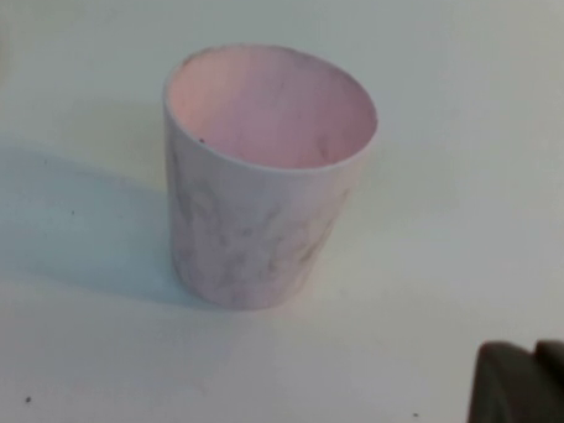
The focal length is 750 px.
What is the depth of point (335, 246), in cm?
33.9
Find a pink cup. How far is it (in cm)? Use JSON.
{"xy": [272, 126], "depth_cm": 31.4}
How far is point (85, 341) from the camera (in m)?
0.281
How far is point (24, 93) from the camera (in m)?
0.399
